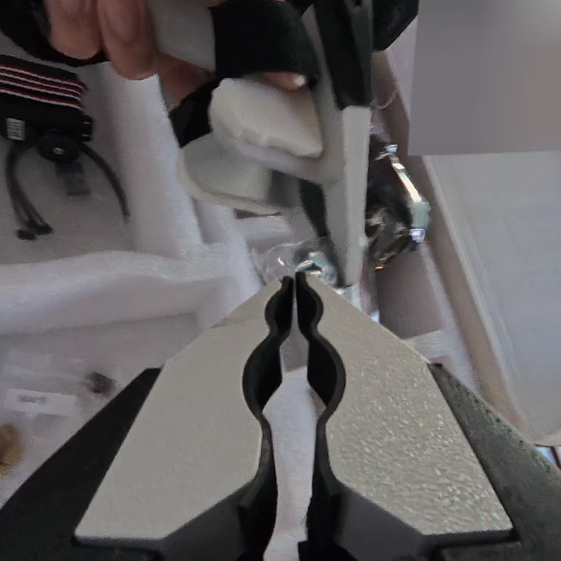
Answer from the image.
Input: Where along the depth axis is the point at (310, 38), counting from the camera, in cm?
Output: 17.1 cm
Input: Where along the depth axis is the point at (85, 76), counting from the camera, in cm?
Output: 29.7 cm
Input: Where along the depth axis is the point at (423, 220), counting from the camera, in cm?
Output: 29.0 cm
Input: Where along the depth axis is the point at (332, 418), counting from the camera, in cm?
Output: 8.1 cm
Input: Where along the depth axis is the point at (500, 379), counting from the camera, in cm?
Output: 27.9 cm
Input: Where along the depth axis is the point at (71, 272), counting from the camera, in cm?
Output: 19.1 cm
